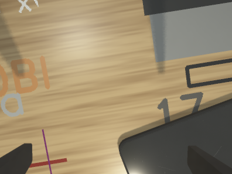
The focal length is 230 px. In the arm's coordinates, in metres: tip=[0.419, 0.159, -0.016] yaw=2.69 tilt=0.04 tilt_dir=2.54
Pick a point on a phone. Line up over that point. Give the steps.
Phone: at (217, 131)
Going straight down, the gripper lands at: (107, 125)
Gap right in the image ≈ 0.105 m
Gap up in the image ≈ -0.003 m
Image right, in the arm's axes = (cos(yaw), sin(yaw)) = (cos(2.69), sin(2.69)) = (-0.900, 0.436)
Image up, in the arm's axes = (-sin(yaw), cos(yaw)) = (-0.436, -0.900)
Move = gap right × image right + gap up × image up = 0.105 × (-0.900, 0.436) + (-0.003) × (-0.436, -0.900) = (-0.093, 0.048) m
Target = tip + move = (0.419, 0.159) + (-0.093, 0.048) = (0.326, 0.207) m
Distance to move = √((-0.093)² + 0.048²) = 0.105 m
Already lined up (within 0.02 m)? 0.105 ≥ 0.02, so no
